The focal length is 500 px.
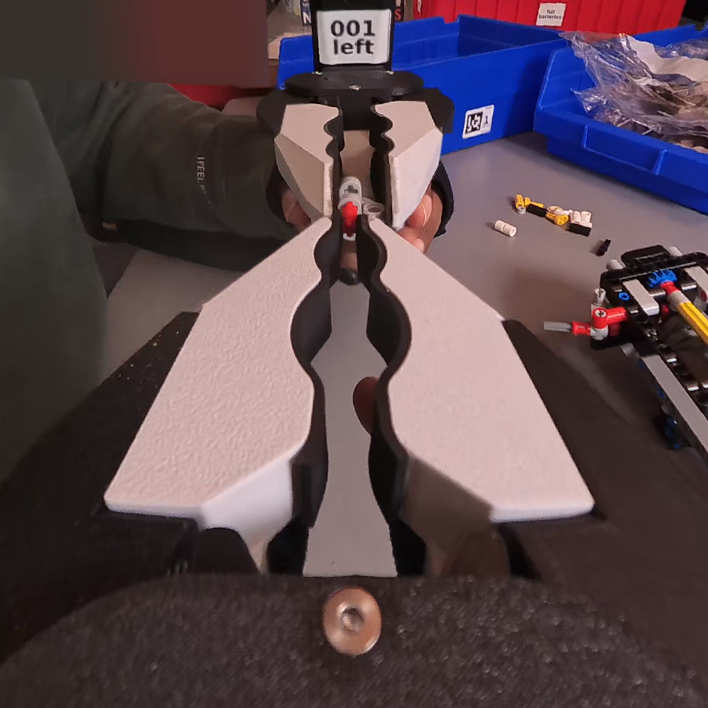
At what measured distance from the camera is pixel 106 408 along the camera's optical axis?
0.260ft

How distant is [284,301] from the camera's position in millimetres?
99

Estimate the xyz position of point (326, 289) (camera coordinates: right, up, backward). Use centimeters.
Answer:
(-0.6, 1.5, -10.3)

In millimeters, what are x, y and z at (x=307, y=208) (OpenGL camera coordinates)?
(-16, 53, -167)

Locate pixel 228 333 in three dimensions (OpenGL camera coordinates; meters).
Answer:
(-0.023, 0.005, -0.091)

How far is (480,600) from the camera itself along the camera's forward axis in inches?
2.22

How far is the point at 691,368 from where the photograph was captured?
22.6 centimetres

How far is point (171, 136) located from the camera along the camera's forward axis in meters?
0.346

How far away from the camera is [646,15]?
68.8 centimetres

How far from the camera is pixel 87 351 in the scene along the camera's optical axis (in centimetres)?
29.9

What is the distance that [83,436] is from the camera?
0.075 meters

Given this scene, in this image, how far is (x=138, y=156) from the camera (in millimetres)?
353
